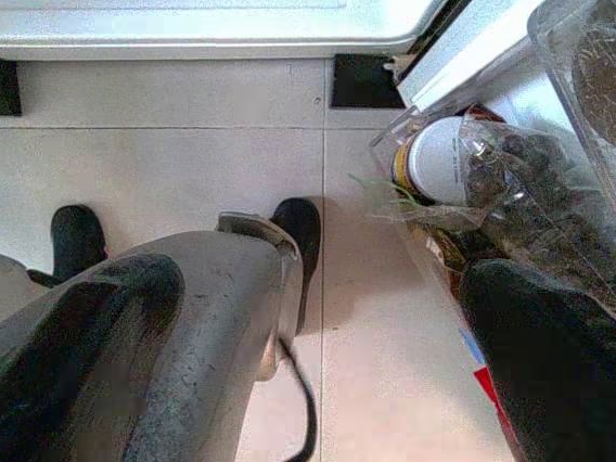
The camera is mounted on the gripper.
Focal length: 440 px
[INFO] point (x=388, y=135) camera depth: 59.2 centimeters
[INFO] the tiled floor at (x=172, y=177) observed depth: 61.2 centimeters
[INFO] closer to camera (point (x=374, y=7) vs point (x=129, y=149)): point (x=374, y=7)
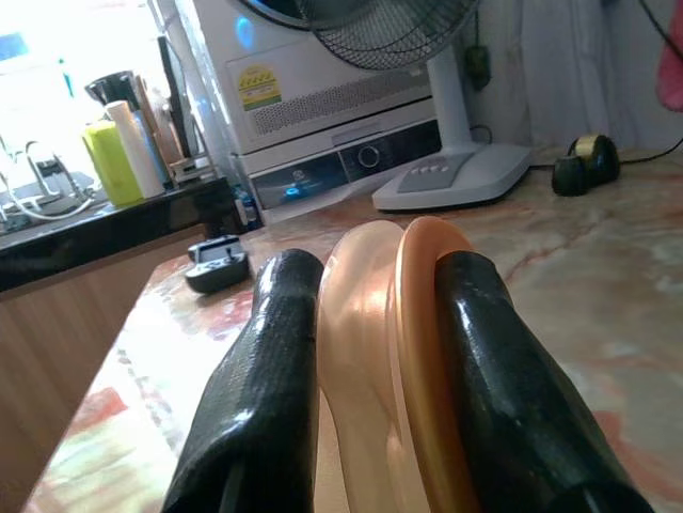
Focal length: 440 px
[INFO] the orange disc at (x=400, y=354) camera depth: 7.2 centimeters
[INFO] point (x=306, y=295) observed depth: 8.3 centimeters
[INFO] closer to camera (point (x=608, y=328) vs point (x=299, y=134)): point (x=608, y=328)
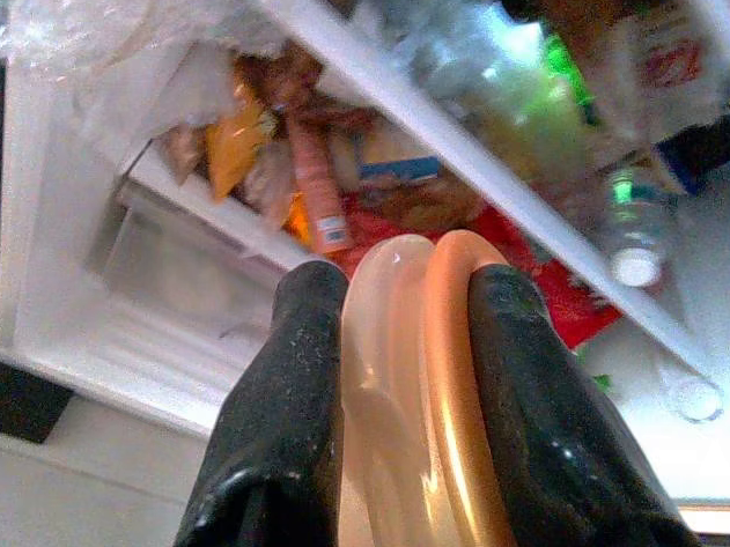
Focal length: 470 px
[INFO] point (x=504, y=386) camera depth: 6.4 centimeters
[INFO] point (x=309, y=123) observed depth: 44.5 centimeters
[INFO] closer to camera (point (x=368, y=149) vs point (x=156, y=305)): point (x=368, y=149)
